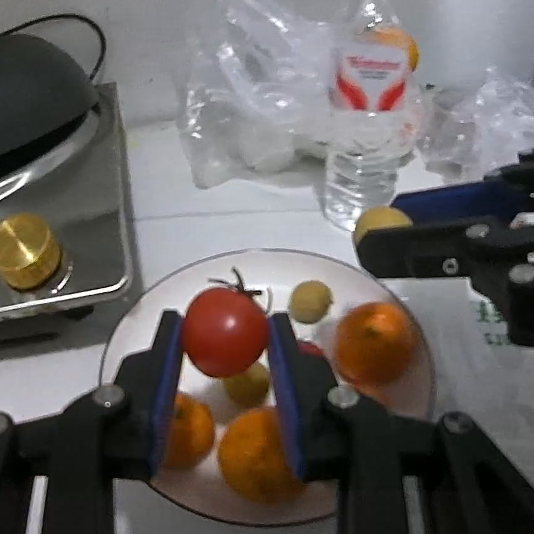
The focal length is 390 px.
In image terms, the vertical direction the white plate @ x=198, y=490 must move to reach the red tomato @ x=223, y=322 is up.
The printed plastic bag @ x=254, y=73 reaches the red tomato @ x=223, y=322 after moving, by the camera's directions, 3.0 centimeters left, 17.0 centimeters down and 22.5 centimeters back.
Pushing the white plate @ x=198, y=490 to the printed plastic bag @ x=254, y=73 moves it, in depth from the camera, farther
Distance to the camera of the orange @ x=250, y=453, compared with the printed plastic bag @ x=254, y=73: closer.
In image terms, the vertical direction the orange @ x=250, y=453 must move to reach the printed plastic bag @ x=254, y=73 is up.
